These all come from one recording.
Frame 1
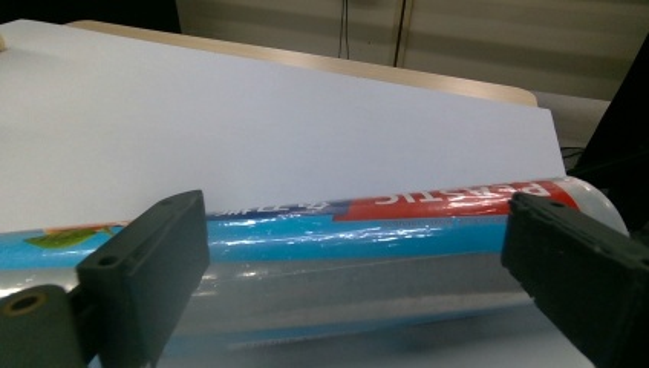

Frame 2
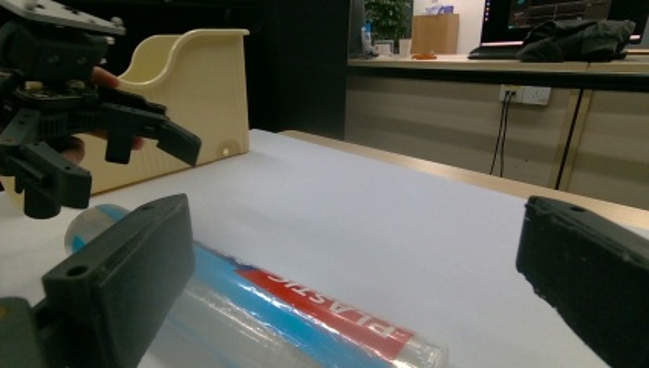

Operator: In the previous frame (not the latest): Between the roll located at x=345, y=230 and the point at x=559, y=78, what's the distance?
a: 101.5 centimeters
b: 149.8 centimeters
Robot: b
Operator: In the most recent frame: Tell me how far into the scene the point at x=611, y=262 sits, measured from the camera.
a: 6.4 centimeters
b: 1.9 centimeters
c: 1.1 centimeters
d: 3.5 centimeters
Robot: a
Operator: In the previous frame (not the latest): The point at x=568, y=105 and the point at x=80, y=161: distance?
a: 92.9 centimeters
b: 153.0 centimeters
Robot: b
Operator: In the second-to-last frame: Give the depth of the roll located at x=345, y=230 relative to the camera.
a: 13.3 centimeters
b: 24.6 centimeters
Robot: a
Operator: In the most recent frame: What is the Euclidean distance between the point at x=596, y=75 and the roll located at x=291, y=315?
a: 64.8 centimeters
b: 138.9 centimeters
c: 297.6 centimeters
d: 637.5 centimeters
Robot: b
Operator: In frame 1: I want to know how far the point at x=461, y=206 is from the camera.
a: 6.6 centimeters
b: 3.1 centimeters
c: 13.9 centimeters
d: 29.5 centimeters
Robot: c
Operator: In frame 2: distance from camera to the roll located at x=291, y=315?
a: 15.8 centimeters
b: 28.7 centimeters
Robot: a
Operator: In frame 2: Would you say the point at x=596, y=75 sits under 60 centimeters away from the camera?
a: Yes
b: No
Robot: b
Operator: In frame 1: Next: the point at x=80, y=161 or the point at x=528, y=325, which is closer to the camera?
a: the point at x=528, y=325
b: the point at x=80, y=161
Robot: a
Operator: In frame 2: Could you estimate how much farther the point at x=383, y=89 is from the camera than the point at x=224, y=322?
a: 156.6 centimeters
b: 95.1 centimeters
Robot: a
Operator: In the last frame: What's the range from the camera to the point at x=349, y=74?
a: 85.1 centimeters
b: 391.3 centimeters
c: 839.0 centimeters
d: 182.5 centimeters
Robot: d
